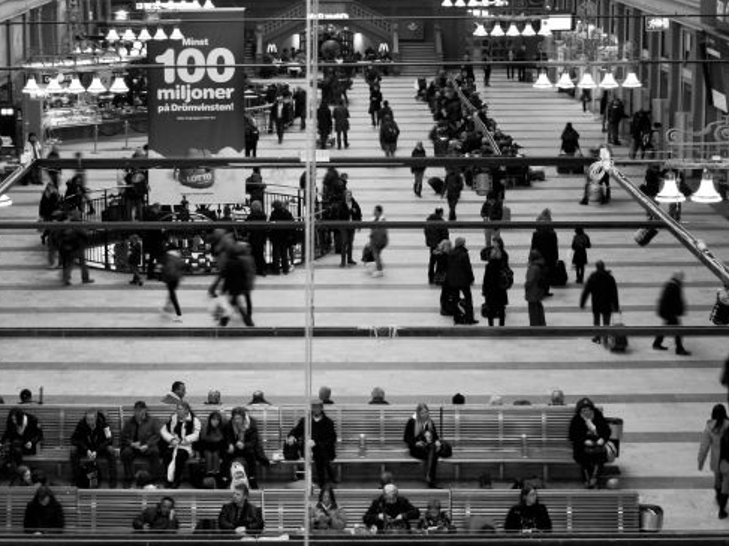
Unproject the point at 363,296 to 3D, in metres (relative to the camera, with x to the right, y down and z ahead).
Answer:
(-0.02, 0.36, 25.22)

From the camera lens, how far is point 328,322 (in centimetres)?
2320

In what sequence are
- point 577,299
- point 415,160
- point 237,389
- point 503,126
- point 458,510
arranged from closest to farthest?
point 415,160 → point 458,510 → point 237,389 → point 577,299 → point 503,126

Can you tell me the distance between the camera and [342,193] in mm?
28045

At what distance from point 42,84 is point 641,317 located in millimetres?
9786

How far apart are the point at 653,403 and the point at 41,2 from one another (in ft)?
102

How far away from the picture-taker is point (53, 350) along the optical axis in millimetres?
22304

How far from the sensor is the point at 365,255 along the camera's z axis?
1071 inches

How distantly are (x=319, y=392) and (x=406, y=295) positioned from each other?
595 cm

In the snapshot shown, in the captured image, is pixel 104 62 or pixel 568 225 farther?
pixel 104 62

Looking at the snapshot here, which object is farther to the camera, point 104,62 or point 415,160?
point 104,62

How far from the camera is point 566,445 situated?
1756cm

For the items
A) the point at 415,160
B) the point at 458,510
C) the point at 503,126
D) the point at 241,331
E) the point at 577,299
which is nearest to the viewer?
the point at 241,331

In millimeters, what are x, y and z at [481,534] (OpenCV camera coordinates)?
(377, 848, 5480)

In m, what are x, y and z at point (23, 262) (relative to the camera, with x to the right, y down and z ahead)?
(-5.77, -0.17, 28.10)

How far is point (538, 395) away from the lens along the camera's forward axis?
63.6 feet

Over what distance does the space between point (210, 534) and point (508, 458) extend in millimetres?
11758

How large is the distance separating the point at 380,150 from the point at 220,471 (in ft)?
75.9

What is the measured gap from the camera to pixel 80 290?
25.9m

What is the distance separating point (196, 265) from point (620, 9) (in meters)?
26.3

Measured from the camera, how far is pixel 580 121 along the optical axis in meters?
45.7

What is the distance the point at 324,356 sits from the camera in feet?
71.1
